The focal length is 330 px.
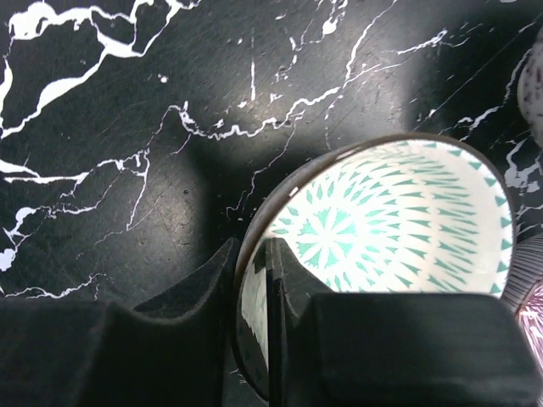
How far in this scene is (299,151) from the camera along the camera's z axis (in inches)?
6.59

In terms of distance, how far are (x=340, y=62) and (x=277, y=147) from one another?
5.1 cm

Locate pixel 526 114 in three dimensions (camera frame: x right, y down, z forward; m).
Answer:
(0.116, -0.042, 0.150)

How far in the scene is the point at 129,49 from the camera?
14.8cm

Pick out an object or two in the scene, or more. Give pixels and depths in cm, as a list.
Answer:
- green-patterned bowl [382, 229]: 17.1 cm

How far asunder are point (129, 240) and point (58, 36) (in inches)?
3.76

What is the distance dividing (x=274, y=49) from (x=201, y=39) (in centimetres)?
3.4

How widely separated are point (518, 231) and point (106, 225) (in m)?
0.23

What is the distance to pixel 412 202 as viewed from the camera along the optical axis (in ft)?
0.53

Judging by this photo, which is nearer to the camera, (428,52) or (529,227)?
(428,52)

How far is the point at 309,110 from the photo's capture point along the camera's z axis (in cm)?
16.4

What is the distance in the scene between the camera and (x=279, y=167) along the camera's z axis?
6.61 inches

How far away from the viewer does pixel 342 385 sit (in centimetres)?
3.0

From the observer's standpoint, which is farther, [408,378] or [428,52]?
[428,52]

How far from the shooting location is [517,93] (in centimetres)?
17.6

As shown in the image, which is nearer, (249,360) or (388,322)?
(388,322)

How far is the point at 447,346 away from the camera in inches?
1.24

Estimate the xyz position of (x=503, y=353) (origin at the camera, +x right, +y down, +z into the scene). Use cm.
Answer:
(2.2, 1.4, 3.1)
